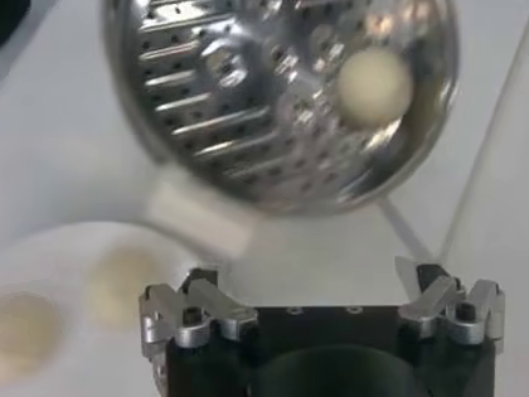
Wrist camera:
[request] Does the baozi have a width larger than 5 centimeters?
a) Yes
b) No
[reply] a
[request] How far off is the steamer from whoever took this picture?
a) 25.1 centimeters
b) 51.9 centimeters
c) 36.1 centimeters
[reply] c
